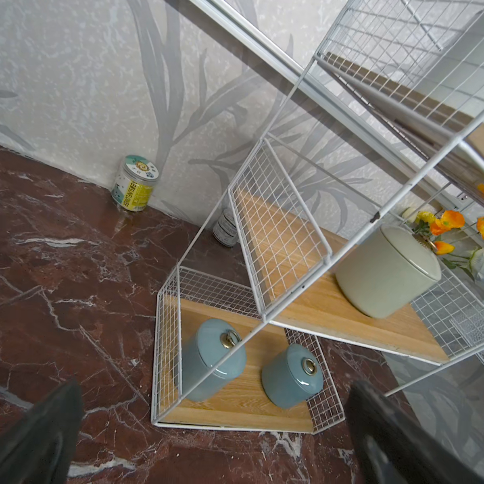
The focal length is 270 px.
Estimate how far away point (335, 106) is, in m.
0.568
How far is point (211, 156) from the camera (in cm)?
63.8
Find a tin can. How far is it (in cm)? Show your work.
Position in the image: (138, 174)
Edge pixels: (123, 207), (145, 159)
Apparent size = sqrt((145 - 123)^2 + (207 - 159)^2) = 53 px
Actual size ≈ 11.0 cm
Depth = focal length * actual size / apparent size = 270 * 11.0 / 53 = 56.0 cm
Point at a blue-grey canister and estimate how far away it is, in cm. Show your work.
Position in the image: (291, 377)
Edge pixels: (268, 397), (316, 359)
Apparent size = sqrt((316 - 268)^2 + (397 - 359)^2) = 61 px
Actual size ≈ 10.0 cm
Depth = focal length * actual size / apparent size = 270 * 10.0 / 61 = 44.3 cm
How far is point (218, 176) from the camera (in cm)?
67.6
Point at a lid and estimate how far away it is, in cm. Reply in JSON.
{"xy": [422, 259], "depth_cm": 27.0}
